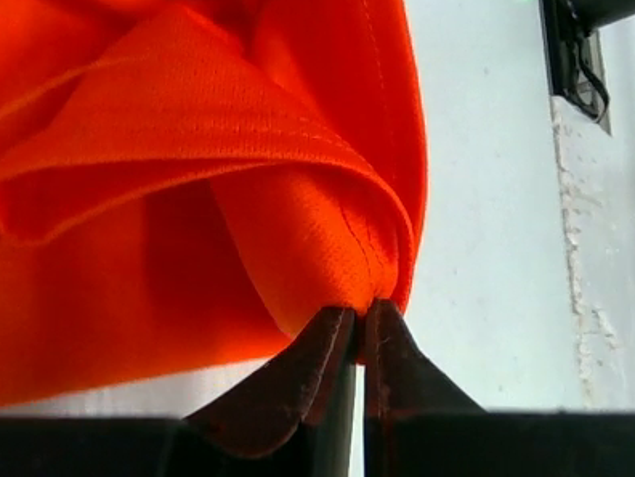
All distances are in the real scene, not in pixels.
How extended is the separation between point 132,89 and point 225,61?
0.024 metres

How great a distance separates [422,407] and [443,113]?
0.279 m

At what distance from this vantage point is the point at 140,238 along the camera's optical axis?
188mm

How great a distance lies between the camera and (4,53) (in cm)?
17.3

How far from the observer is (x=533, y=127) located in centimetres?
42.3

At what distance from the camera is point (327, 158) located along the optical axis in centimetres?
14.5

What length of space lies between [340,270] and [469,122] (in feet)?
0.789

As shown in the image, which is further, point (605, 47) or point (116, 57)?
point (605, 47)

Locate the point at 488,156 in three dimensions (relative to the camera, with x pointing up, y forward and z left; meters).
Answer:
(0.049, 0.369, -0.103)

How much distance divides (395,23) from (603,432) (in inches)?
5.75

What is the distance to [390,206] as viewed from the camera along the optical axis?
15.1cm

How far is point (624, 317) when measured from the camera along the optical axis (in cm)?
48.9

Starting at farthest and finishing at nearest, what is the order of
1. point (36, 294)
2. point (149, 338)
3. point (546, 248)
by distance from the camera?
point (546, 248) → point (149, 338) → point (36, 294)

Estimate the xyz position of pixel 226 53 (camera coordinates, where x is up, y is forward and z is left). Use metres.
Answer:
(0.048, 0.166, 0.023)

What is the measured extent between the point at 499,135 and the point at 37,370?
30.2cm

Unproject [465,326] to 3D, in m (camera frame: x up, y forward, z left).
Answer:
(-0.046, 0.320, -0.077)

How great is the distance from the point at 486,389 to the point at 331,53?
21.9cm

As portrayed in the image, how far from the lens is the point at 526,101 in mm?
421

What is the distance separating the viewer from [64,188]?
161 mm

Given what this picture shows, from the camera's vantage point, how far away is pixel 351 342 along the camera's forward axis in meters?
0.112

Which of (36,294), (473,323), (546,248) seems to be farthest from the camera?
(546,248)

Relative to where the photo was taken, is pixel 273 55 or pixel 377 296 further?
pixel 273 55

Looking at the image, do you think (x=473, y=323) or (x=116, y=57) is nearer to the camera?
(x=116, y=57)
